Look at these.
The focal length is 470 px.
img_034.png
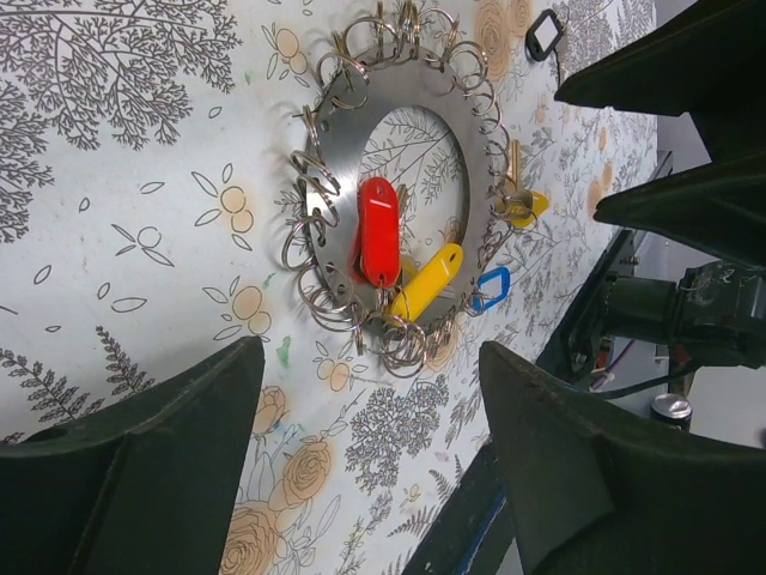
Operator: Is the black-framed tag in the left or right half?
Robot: right
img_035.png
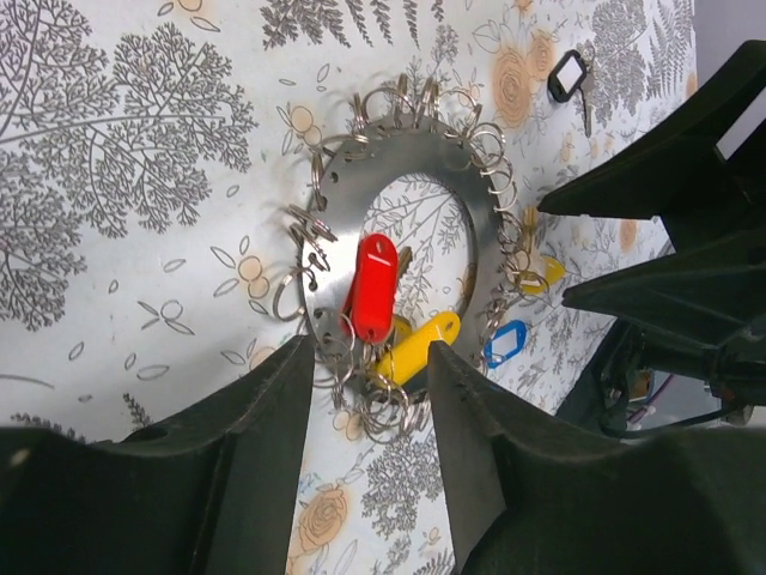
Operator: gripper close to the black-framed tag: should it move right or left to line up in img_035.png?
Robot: right
